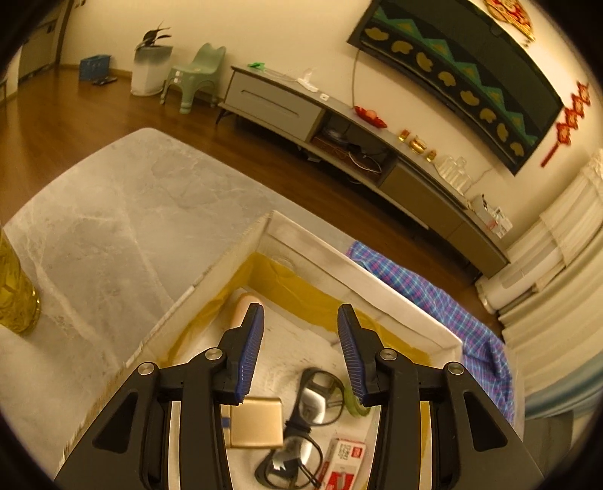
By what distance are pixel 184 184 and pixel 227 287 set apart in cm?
22.0

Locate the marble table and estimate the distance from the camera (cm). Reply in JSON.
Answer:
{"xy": [112, 227], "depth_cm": 22.5}

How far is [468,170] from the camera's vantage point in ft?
4.163

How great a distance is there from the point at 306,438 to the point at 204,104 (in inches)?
81.79

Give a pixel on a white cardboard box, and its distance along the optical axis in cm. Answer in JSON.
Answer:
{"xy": [376, 279], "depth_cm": 17.1}

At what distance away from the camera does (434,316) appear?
0.342 meters

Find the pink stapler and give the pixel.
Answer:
(244, 307)

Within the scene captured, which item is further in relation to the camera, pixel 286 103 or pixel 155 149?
pixel 286 103

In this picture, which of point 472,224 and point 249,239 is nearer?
point 249,239

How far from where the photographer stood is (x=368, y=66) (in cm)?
108.1

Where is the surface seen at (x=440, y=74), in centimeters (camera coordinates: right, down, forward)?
(83.2, -102.3, 87.1)

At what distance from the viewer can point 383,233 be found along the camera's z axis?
1.349m

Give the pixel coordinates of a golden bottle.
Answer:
[15,294]

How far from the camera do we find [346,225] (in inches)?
49.14

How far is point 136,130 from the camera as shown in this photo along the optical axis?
106.0 cm

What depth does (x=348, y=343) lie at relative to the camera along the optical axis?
9.2 cm

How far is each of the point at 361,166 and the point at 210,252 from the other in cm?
121.6

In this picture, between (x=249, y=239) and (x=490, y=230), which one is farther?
(x=490, y=230)

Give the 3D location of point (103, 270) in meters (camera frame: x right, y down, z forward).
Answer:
(-0.218, 0.023, 0.193)

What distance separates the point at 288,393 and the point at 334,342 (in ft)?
0.261

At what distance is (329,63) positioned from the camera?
1.140 metres
